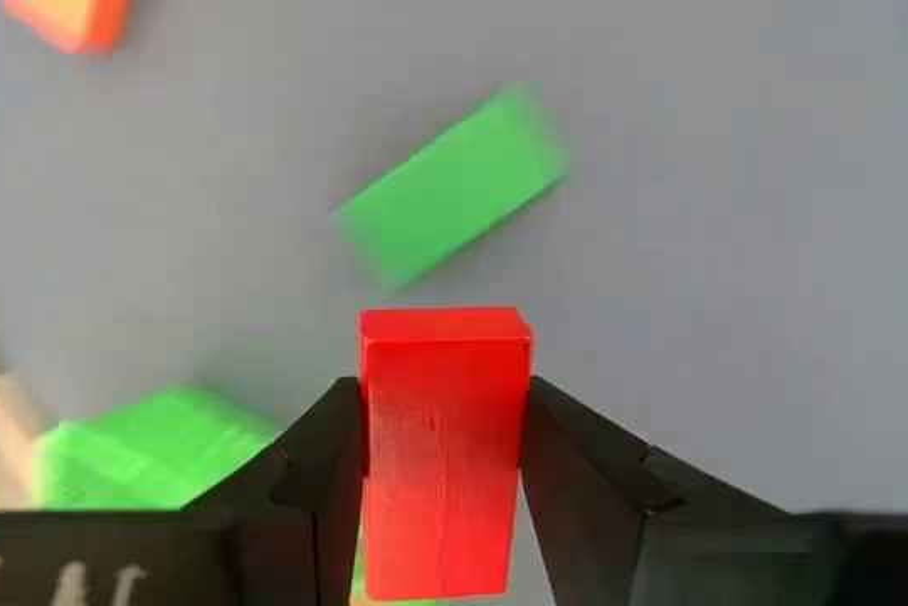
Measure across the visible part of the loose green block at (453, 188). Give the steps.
Actual span ~ 2.7 cm
Endpoints: (423, 146), (484, 232)
Apparent span = sqrt((484 - 423)**2 + (232 - 146)**2) = 105 px
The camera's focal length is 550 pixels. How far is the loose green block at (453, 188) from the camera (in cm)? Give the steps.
Distance from the camera = focal length * actual span / apparent span = 550 * 2.7 / 105 = 14.1 cm
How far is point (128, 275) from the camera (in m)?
0.21
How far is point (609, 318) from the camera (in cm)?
15.6
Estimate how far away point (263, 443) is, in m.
0.20
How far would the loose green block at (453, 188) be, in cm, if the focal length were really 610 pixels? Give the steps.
Distance from the camera = focal length * actual span / apparent span = 610 * 2.7 / 105 = 15.7 cm
